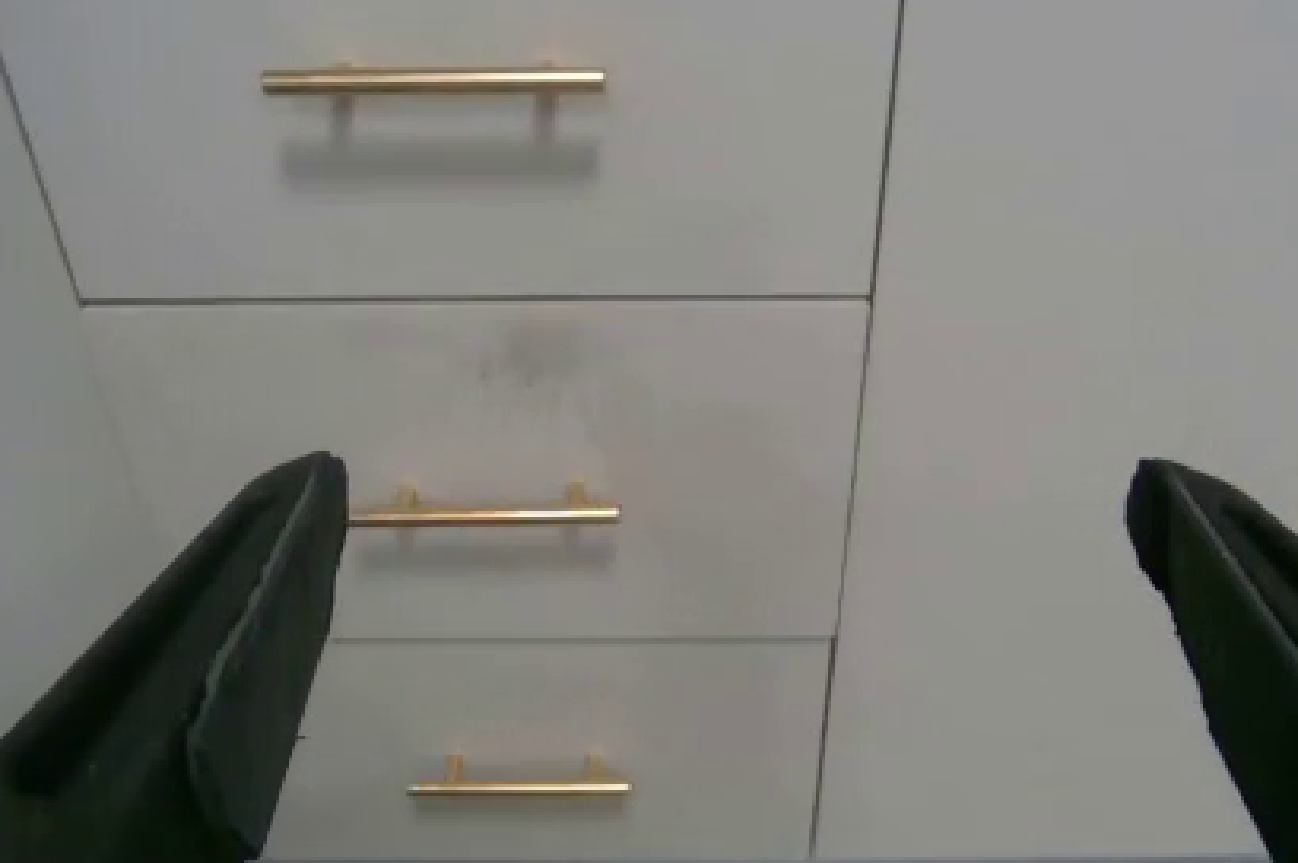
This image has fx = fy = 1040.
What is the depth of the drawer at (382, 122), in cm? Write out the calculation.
Real size ≈ 41.0 cm
Edge pixels: (26, 122), (883, 122)
Apparent size = 883 − 26 = 857 px
Distance = focal length × real size ÷ apparent size = 1040 × 41.0 ÷ 857 = 49.8 cm
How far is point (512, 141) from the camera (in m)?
0.50
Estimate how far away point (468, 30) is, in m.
0.47
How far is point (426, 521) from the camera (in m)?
0.62
